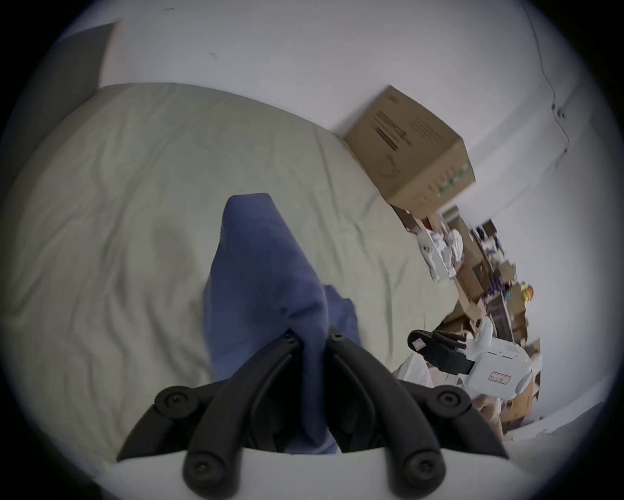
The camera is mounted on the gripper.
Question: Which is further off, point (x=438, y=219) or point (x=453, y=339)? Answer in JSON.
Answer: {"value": "point (x=438, y=219)"}

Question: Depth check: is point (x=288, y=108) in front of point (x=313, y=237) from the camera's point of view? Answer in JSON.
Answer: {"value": false}

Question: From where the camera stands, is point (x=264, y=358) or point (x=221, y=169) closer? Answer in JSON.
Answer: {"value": "point (x=264, y=358)"}

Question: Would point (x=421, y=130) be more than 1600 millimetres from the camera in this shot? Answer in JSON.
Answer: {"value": false}

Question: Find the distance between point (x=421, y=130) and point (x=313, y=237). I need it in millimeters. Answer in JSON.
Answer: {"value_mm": 802}

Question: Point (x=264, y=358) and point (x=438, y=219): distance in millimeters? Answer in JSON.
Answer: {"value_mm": 1631}

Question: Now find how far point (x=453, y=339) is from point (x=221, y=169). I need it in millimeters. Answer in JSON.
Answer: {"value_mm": 572}

